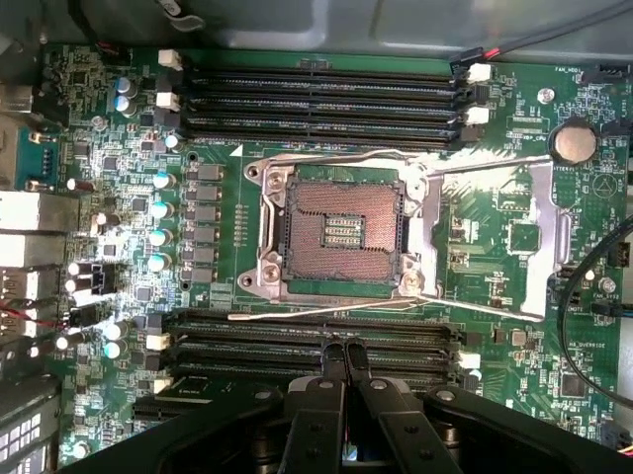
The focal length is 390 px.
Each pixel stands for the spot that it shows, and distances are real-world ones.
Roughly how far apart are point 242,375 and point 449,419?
125 mm

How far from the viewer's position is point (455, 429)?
0.095 m

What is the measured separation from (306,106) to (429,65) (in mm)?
65

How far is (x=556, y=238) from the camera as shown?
13.5 centimetres

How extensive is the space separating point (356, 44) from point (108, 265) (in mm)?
165

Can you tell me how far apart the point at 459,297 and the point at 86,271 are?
0.618 ft

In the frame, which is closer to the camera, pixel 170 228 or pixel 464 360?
pixel 464 360

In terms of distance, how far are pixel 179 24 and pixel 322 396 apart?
17.5 centimetres

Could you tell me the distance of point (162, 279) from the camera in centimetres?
20.0

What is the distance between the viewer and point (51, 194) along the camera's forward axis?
7.13 inches

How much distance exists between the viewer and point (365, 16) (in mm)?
167

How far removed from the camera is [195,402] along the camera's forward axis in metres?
0.171

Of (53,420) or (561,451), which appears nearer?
(561,451)

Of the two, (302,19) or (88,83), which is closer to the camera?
(302,19)

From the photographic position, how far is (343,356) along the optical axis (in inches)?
5.35

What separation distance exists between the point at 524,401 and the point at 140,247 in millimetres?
211

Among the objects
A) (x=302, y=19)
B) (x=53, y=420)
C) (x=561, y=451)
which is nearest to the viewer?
(x=561, y=451)

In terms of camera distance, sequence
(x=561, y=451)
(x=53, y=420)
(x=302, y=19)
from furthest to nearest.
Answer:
1. (x=53, y=420)
2. (x=302, y=19)
3. (x=561, y=451)

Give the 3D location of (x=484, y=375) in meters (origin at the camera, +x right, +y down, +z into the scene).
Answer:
(0.085, 0.068, 0.196)

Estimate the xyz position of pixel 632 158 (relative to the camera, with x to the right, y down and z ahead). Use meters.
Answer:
(0.161, -0.042, 0.196)

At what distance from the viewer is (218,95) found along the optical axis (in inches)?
7.68

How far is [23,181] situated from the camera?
19.0cm

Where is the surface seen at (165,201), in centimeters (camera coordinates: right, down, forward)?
(-7.6, -2.0, 19.6)
